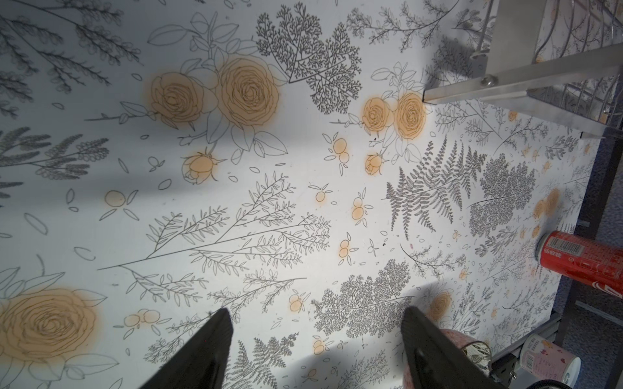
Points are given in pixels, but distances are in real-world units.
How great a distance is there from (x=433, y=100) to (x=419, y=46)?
4.6 centimetres

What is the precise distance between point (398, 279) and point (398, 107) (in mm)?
172

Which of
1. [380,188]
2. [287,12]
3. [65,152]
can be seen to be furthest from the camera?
[380,188]

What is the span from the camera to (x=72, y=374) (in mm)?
135

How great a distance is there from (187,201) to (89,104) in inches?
2.62

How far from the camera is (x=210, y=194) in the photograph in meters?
0.147

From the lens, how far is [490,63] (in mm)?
171

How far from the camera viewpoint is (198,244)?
0.151 m

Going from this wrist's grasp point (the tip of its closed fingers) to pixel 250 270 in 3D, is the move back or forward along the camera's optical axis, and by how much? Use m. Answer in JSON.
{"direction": "forward", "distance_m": 0.075}

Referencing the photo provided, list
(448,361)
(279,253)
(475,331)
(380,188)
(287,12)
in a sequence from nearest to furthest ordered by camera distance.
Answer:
(448,361)
(287,12)
(279,253)
(380,188)
(475,331)

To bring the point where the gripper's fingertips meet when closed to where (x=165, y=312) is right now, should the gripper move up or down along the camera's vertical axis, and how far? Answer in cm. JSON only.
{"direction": "down", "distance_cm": 2.7}

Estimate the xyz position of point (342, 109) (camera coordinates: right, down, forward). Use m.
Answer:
(0.023, -0.063, 0.176)

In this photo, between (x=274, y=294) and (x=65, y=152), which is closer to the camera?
(x=65, y=152)

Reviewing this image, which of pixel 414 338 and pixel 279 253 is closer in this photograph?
pixel 414 338

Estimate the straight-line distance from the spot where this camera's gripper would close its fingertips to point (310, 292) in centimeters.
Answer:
10.8

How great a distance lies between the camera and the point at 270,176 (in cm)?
16.2

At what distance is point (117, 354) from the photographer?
0.469 ft

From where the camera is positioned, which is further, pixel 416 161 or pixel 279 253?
pixel 416 161

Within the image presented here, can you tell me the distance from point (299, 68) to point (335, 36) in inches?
1.47

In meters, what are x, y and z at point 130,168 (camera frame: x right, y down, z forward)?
(-0.107, -0.014, 0.127)

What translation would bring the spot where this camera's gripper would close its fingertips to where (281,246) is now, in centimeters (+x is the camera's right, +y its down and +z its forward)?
(-2.7, -1.0, 8.2)

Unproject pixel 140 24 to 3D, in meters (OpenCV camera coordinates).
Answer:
(-0.093, -0.084, 0.116)

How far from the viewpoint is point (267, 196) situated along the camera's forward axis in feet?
0.539

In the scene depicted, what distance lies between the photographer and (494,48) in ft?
0.551

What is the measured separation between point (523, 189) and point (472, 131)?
6.34 inches

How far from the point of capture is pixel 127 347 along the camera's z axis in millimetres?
144

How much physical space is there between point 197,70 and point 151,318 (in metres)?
0.154
